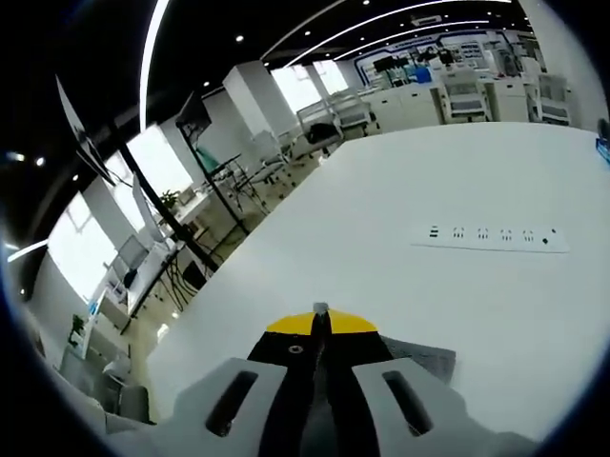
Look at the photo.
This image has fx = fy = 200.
the surface at (185, 158) rearward offset from the surface at (249, 216) (cm)	68
the surface at (338, 54) distance from the surface at (396, 290) (cm)	764
dist the surface at (204, 171) to the surface at (249, 216) (cm)	152
